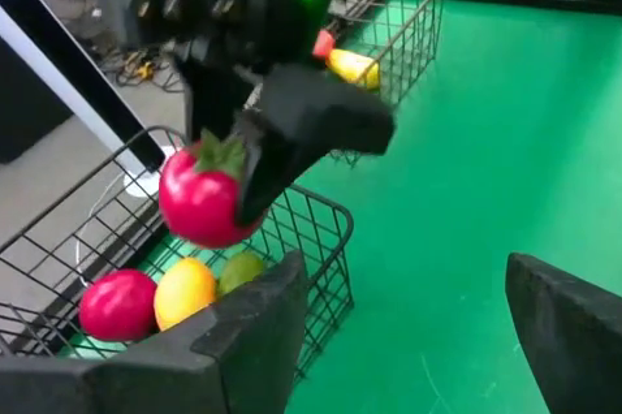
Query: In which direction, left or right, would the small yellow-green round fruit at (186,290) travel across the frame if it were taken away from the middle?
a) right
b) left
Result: b)
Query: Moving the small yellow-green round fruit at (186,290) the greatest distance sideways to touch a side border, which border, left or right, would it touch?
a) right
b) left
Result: a)
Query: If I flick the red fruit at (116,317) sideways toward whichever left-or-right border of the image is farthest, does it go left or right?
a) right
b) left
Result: a)
